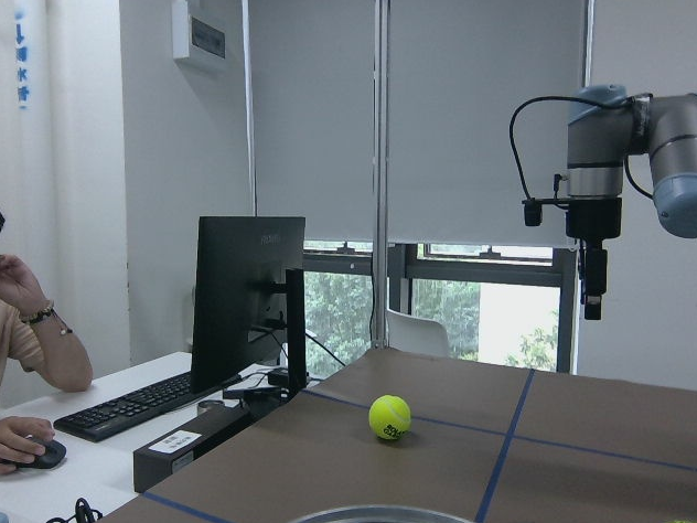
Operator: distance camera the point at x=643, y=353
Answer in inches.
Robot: ~81.2in
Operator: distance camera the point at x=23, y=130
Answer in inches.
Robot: ~80.2in
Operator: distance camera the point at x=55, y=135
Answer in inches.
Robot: ~83.6in
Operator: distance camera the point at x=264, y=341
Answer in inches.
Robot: ~44.9in
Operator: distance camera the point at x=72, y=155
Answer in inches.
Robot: ~82.8in
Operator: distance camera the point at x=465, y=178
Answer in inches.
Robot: ~94.0in
